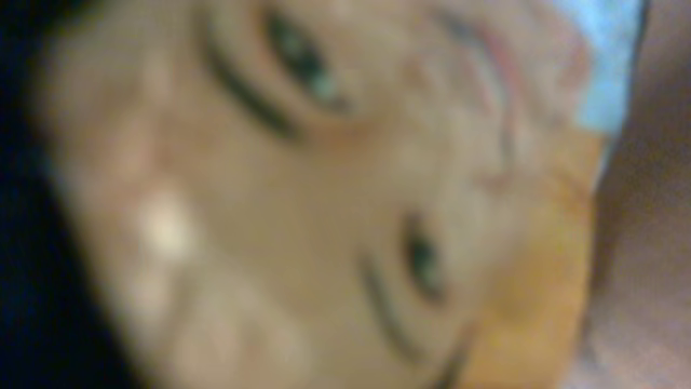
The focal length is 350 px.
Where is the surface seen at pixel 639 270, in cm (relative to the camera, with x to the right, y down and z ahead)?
(14.6, 3.8, 17.0)

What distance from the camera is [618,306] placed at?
173mm

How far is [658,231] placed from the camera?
0.550 feet

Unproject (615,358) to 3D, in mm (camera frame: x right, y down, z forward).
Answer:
(135, 81, 171)

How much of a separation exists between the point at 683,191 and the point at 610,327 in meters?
0.074

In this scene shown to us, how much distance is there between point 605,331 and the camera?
0.572ft

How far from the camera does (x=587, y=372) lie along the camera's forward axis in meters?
0.176

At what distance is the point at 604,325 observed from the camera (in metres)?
0.175

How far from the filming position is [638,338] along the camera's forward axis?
0.549 feet

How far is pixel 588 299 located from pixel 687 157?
82mm

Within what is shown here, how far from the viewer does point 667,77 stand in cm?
17.2

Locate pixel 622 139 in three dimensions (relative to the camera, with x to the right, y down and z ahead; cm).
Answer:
(14.5, -2.7, 18.0)

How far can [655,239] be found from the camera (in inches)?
6.61

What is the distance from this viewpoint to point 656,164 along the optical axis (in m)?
0.171
